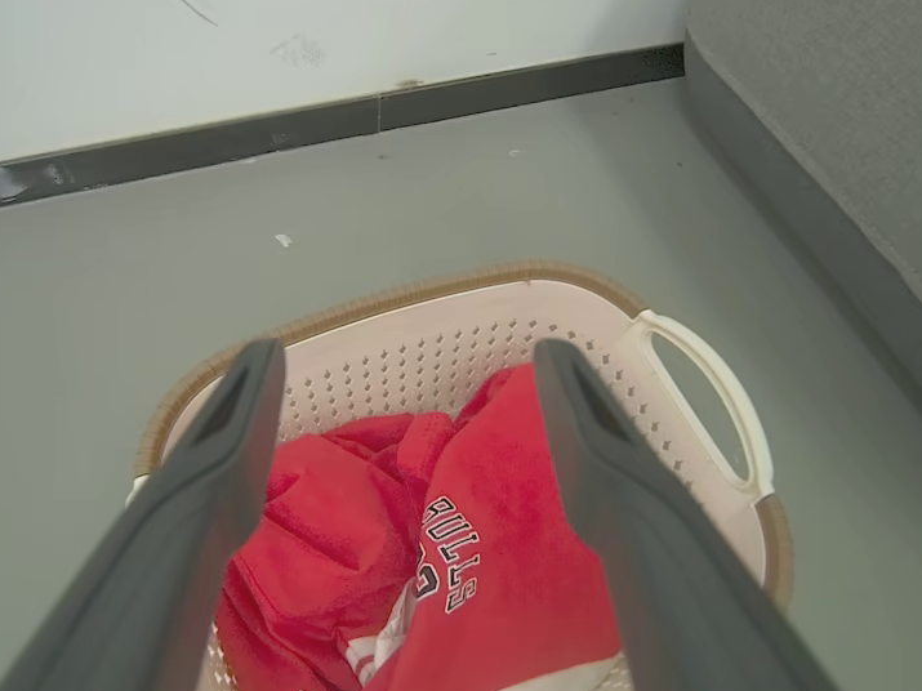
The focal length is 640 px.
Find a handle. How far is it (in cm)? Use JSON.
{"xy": [650, 322], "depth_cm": 35.2}
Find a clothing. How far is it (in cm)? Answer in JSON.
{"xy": [421, 636], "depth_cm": 30.3}
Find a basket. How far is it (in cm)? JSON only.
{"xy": [399, 352], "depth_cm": 39.2}
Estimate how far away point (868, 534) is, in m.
0.449
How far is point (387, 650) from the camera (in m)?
0.315
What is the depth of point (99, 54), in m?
0.508
